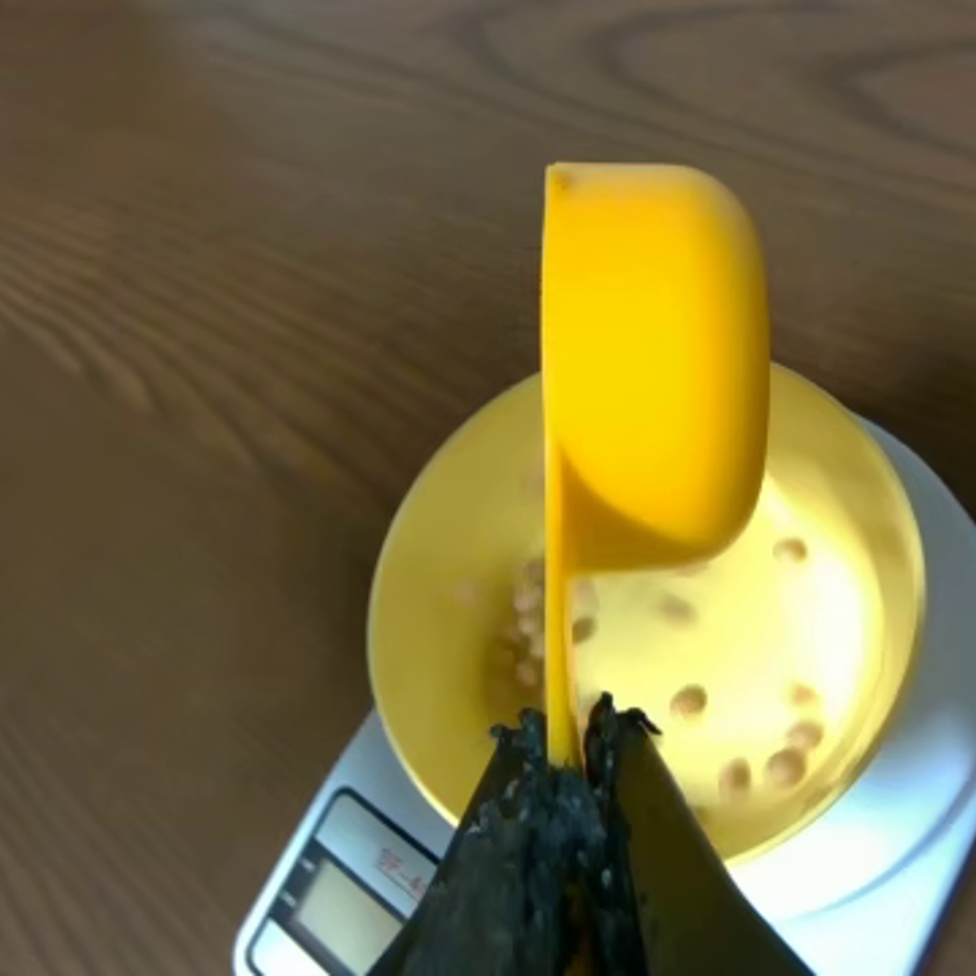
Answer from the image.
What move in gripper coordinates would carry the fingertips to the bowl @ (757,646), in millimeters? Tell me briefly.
You'd move 49 mm right, 50 mm down and 101 mm forward.

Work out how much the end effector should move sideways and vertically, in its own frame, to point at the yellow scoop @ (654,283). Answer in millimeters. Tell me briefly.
Move 13 mm right and 50 mm up.

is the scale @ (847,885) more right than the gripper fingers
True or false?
True.

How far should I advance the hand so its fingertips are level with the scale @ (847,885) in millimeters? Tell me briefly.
Approx. 64 mm.

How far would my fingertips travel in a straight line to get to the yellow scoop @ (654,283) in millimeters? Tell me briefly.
It measures 60 mm.

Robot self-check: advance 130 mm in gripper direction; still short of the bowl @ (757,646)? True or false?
False.

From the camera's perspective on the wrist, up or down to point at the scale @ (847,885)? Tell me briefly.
The answer is down.

